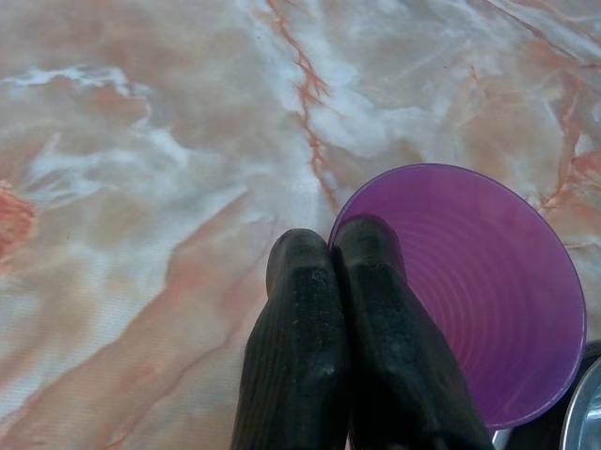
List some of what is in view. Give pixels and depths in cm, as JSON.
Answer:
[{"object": "cup", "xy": [468, 301], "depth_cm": 13.7}]

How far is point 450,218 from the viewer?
5.32 inches

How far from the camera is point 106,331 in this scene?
0.544ft

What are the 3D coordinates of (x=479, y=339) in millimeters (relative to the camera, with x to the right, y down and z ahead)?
(62, 40, 131)

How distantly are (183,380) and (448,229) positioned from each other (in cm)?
12.4

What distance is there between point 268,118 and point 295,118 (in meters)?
0.018

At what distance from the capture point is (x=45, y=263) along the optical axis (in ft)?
0.574

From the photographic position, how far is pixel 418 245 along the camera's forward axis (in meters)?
0.140

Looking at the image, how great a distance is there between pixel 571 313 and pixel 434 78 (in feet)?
0.739

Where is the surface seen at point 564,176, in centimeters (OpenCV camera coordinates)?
(18.8, -3.5, 26.8)

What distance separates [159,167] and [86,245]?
5.5 cm

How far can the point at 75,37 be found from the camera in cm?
24.4

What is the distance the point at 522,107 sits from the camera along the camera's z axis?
0.294 metres

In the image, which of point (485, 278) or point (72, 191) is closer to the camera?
point (485, 278)

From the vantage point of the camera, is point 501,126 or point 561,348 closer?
point 561,348

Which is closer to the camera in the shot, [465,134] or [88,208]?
[88,208]

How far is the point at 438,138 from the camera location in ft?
0.849

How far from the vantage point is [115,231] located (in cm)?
18.8
